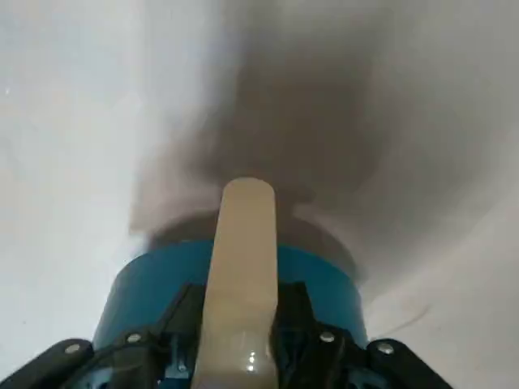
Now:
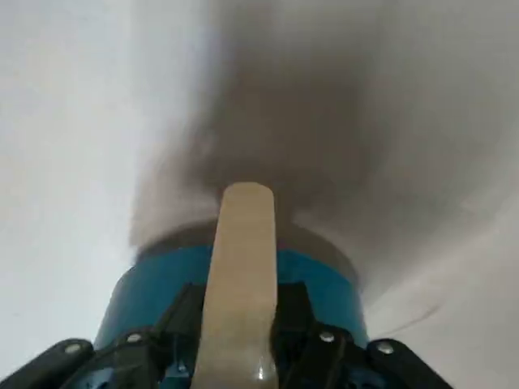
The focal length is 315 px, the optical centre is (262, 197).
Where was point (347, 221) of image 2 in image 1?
[347, 215]
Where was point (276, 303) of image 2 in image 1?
on the gripper
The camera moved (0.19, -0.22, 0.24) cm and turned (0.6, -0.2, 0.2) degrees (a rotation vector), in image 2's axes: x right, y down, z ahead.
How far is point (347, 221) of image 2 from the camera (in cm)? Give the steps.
In image 1: (347, 215)
Lens distortion: small
Corrected for the turn = (347, 215) rotated by (-0.6, 0.2, -0.2) degrees = (348, 218)
Shift in y = 218 − 221 = -3 px, too small to triangulate
Depth by eye ≈ 24.2 cm
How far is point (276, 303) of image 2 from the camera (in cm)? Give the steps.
In image 1: it moves with the camera, so can't triangulate
Depth by eye ≈ 11.9 cm
